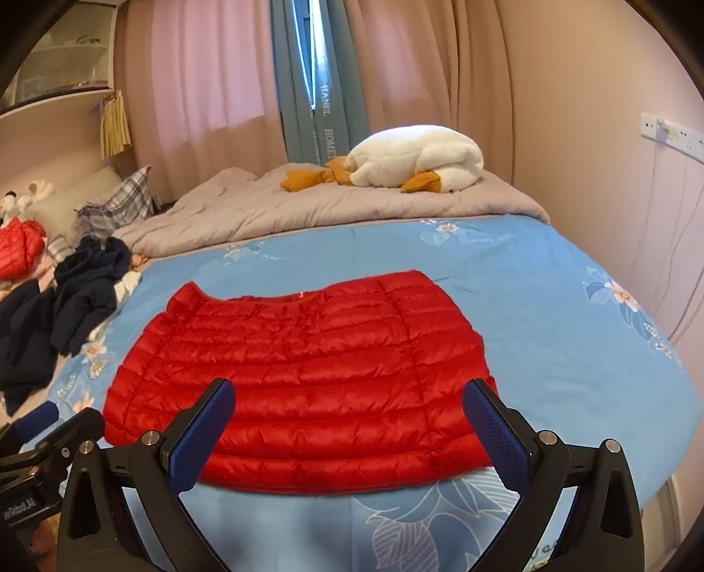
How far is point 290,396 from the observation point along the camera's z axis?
0.215 m

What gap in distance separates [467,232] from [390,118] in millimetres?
947

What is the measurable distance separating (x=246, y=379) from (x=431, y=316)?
0.640ft

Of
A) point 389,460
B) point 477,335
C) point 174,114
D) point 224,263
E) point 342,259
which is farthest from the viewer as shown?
point 174,114

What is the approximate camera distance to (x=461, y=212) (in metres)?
0.732

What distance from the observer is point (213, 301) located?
37.2 centimetres

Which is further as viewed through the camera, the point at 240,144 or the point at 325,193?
the point at 240,144

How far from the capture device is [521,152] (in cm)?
115.3

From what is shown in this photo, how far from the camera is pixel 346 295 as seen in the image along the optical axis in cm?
33.0

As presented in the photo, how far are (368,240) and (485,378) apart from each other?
1.645ft

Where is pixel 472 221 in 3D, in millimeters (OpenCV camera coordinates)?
(351, -236, 708)

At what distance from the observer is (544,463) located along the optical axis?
0.051 metres

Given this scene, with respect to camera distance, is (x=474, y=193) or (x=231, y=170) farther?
(x=231, y=170)

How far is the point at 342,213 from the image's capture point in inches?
29.52

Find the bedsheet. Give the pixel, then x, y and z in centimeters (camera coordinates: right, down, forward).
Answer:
[549,317], at (32.3, 2.4, 35.6)

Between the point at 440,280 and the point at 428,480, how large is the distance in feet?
1.192

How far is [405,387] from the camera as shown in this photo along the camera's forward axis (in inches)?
8.48

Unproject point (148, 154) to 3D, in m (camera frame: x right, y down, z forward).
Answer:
(-1.268, -0.928, 1.151)
